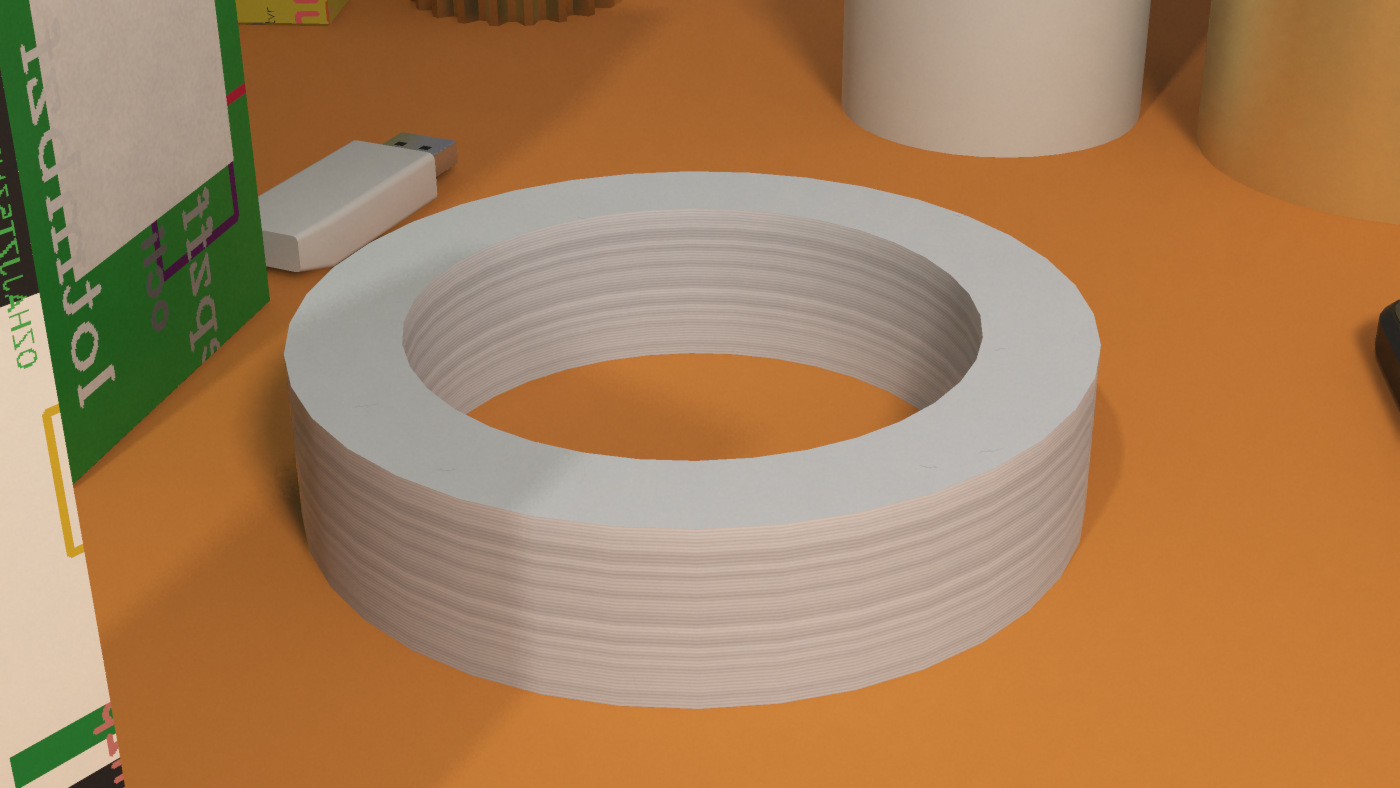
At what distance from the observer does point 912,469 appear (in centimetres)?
23.1

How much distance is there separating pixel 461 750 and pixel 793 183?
11.8 cm

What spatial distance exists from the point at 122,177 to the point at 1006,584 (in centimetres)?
13.3

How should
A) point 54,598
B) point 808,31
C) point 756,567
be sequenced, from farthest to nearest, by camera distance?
point 808,31 > point 756,567 > point 54,598

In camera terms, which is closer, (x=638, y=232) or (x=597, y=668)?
(x=597, y=668)

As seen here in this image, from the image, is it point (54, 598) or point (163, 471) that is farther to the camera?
point (163, 471)

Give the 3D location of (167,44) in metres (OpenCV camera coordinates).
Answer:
(-0.075, -0.049, 0.286)

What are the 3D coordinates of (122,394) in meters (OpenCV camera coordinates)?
(-0.081, 0.000, 0.285)

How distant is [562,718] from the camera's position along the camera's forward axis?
22.9cm

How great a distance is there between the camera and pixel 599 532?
0.22m

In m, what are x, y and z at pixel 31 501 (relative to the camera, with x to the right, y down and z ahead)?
(-0.050, 0.008, 0.151)

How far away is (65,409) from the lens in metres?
0.27

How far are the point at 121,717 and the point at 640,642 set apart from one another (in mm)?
60

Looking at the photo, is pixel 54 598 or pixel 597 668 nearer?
pixel 54 598

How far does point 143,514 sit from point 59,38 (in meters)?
0.06

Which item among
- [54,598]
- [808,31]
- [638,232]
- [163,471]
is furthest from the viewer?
[808,31]

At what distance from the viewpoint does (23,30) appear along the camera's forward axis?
25.2cm

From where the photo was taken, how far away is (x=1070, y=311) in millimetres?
268

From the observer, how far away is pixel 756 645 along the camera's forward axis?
227 millimetres

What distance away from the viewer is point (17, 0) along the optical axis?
9.83 inches

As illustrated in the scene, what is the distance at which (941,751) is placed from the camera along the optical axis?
0.22 meters

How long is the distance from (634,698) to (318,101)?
0.22 m

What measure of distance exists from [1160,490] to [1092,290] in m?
0.07
